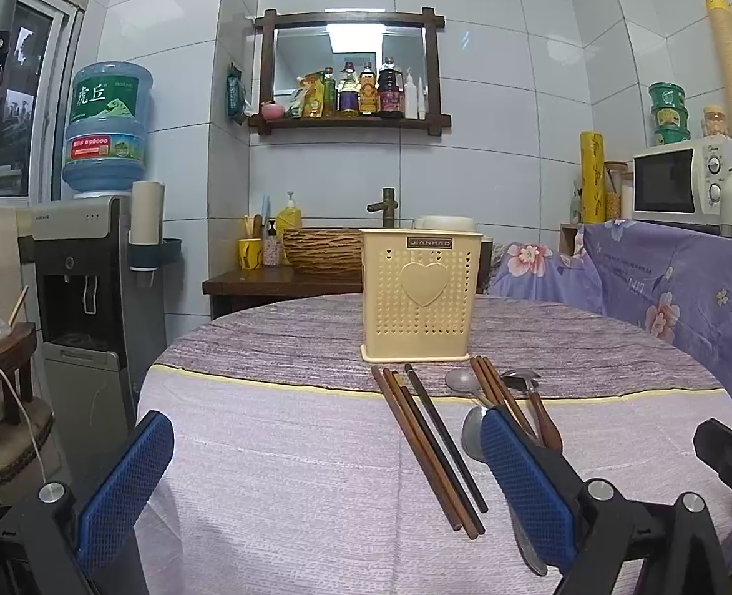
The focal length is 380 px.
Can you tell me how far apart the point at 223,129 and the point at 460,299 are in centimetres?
103.0

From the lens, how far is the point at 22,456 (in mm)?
328

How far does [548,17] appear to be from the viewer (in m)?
1.256

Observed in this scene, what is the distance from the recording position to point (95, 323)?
83.6 centimetres

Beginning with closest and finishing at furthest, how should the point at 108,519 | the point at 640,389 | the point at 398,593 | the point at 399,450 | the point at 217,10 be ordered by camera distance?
1. the point at 108,519
2. the point at 398,593
3. the point at 399,450
4. the point at 640,389
5. the point at 217,10

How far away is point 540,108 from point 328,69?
0.885 metres

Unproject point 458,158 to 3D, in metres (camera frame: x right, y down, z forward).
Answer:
(0.372, -0.541, 1.402)

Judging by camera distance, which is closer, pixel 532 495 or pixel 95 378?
pixel 532 495

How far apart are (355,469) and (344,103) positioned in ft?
4.362

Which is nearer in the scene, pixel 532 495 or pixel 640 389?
pixel 532 495

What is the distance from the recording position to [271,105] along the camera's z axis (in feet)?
4.154

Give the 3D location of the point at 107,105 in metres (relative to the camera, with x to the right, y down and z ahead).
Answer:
(-0.680, -0.527, 0.758)

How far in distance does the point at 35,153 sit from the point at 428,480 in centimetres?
128.8

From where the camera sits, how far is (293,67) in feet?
4.390

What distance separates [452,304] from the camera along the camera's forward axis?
1.449ft

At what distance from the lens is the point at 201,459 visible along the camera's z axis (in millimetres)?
238

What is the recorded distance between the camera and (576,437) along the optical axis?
0.892 feet

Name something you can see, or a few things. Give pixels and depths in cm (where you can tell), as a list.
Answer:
- cream perforated utensil holder [418, 295]: 43.4 cm
- water dispenser [89, 282]
- round table [301, 483]: 22.6 cm
